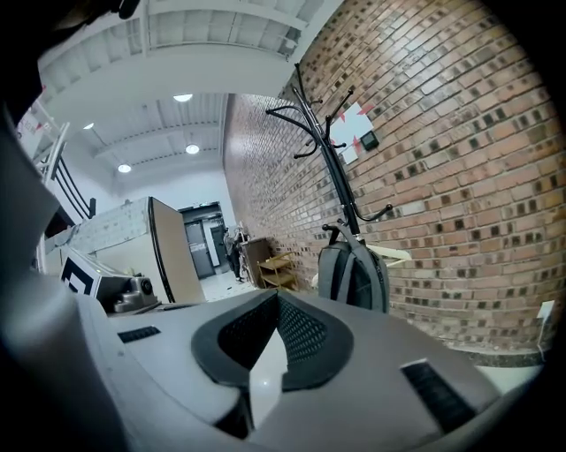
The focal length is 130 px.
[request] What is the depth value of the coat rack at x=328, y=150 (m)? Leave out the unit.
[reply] 0.45
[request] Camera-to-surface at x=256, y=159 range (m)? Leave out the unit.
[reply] 2.04
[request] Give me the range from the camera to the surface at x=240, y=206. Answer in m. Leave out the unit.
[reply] 3.97
